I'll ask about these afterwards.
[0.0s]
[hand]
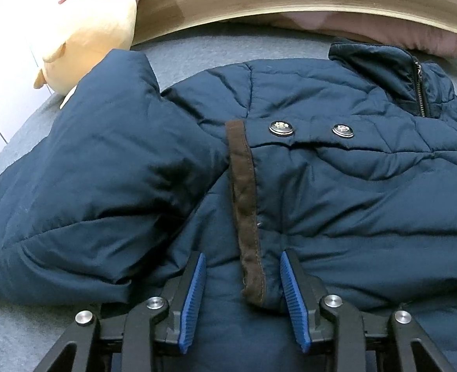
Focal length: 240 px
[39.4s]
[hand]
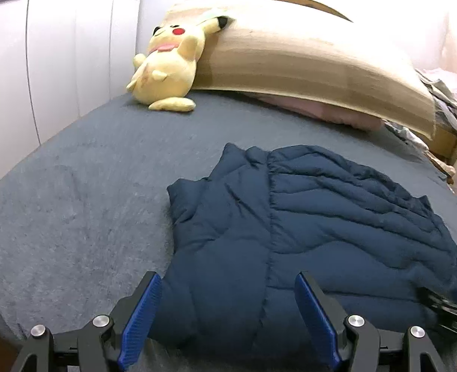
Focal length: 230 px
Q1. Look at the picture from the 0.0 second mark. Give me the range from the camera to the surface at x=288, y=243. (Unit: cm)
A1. about 12.0 cm

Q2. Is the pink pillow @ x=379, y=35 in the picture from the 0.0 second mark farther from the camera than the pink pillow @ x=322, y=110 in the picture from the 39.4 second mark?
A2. no

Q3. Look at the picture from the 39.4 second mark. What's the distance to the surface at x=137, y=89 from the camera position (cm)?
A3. about 55.3 cm

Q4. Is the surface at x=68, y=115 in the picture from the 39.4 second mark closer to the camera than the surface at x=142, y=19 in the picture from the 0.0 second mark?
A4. no

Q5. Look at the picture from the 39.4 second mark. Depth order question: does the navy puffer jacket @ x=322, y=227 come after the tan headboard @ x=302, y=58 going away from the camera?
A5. no

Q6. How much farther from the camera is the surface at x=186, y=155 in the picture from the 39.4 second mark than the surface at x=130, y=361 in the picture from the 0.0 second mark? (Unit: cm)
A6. 37.9 cm

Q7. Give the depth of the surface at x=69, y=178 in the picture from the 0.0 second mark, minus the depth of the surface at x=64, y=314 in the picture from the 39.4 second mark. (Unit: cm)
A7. -4.6 cm

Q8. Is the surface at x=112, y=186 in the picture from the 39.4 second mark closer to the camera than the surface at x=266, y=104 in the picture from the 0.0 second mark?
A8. no

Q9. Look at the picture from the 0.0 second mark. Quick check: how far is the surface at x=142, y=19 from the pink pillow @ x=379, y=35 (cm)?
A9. about 54.7 cm

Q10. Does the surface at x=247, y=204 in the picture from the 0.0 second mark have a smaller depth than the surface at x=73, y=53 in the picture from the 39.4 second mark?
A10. yes

